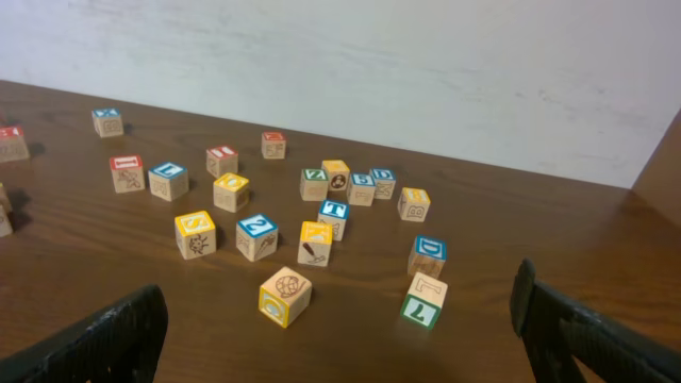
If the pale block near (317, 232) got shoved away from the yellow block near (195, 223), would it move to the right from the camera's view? yes
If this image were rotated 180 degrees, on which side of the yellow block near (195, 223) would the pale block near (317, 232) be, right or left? left
